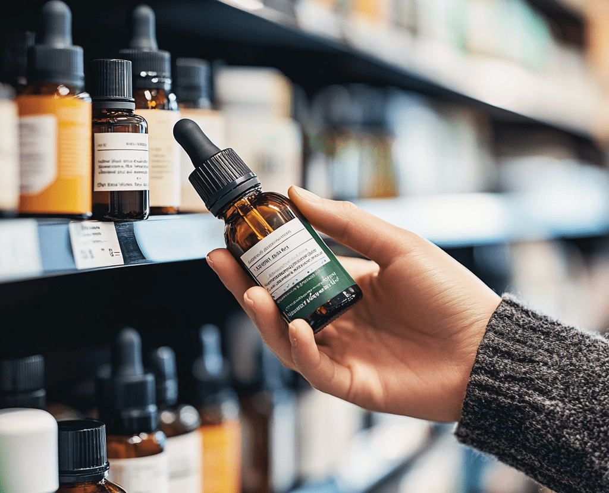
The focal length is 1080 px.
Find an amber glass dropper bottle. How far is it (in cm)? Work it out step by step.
Location: (269, 235)
Edge pixels: (175, 124), (338, 316)
Size in the image = √((338 - 175)² + (316 - 124)²) = 252 px
Real size ≈ 10.5 cm
Depth = focal length · real size / size in the image = 1080 · 10.5 / 252 = 45.0 cm
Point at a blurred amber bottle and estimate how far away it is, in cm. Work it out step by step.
Location: (156, 109)
Edge pixels: (141, 5), (170, 213)
Size in the image = √((170 - 141)² + (213 - 5)²) = 210 px
Real size ≈ 9.4 cm
Depth = focal length · real size / size in the image = 1080 · 9.4 / 210 = 48.3 cm
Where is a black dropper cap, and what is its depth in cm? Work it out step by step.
Location: (131, 388)
Edge pixels: (126, 328), (135, 433)
Size in the image = √((135 - 126)² + (433 - 328)²) = 105 px
Real size ≈ 4.9 cm
Depth = focal length · real size / size in the image = 1080 · 4.9 / 105 = 50.4 cm
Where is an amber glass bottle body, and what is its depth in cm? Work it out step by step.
Location: (264, 223)
Edge pixels: (236, 198), (341, 314)
Size in the image = √((341 - 236)² + (314 - 198)²) = 156 px
Real size ≈ 6.6 cm
Depth = focal length · real size / size in the image = 1080 · 6.6 / 156 = 45.7 cm
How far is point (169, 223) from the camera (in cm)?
46.8
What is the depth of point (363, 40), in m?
0.68
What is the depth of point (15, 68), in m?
0.49
